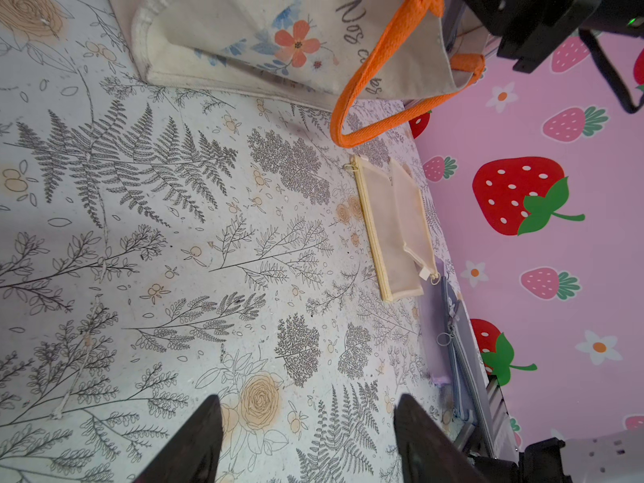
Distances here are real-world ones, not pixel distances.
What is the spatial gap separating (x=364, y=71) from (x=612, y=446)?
1.576 ft

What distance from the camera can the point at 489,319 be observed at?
661mm

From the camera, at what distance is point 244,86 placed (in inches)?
12.22

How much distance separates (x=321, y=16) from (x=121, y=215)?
0.212 m

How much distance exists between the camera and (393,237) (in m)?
0.463

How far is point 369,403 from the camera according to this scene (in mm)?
310

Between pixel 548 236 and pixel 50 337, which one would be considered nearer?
pixel 50 337

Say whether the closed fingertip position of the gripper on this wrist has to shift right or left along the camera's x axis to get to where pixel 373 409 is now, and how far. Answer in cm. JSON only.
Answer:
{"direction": "right", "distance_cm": 6.2}

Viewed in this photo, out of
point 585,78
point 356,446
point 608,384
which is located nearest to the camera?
point 356,446

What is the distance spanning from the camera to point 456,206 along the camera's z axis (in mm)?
719

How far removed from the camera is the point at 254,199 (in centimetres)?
28.0

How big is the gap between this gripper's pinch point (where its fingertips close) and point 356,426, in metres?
0.238

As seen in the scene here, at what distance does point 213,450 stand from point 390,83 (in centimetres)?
30.3

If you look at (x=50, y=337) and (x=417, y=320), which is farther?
(x=417, y=320)

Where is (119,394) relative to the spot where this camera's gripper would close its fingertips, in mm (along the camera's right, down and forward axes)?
(-121, 34, 65)

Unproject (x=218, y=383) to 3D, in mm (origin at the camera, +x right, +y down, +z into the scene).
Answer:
(-79, 101, 200)

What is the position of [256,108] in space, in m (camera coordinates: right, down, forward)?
(-0.079, -0.148, 0.324)

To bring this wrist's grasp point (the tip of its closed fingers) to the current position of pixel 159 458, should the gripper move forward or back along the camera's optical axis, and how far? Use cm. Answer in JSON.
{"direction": "back", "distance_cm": 3.0}

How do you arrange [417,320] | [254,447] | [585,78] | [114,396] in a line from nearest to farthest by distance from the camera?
1. [114,396]
2. [254,447]
3. [417,320]
4. [585,78]

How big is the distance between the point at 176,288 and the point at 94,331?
2.09 inches

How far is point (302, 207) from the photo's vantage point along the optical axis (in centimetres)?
33.0

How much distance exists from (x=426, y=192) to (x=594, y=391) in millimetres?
497

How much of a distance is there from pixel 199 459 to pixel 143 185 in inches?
7.70

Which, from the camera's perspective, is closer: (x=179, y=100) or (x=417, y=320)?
(x=179, y=100)

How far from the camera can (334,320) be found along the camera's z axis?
1.017 ft

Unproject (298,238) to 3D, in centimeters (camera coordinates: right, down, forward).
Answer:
(-2.7, -0.2, 30.9)

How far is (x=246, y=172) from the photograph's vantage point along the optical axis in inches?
11.13
